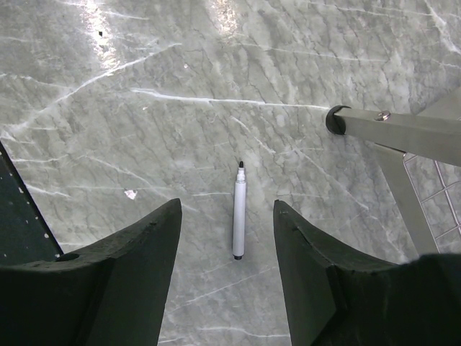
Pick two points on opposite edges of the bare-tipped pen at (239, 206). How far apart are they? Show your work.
True span ≈ 8.7 cm
Opposite edges: (238, 259), (240, 161)
Apparent span = √((240 − 238)² + (259 − 161)²) = 98 px
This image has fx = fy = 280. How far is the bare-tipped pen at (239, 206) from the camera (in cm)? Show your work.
Distance = focal length × true span ÷ apparent span = 280 × 8.7 ÷ 98 = 24.9 cm
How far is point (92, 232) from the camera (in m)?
0.23
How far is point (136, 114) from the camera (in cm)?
21.2
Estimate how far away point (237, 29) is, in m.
0.20
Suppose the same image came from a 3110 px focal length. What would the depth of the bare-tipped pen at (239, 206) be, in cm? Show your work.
Distance = focal length × true span ÷ apparent span = 3110 × 8.7 ÷ 98 = 276.1 cm
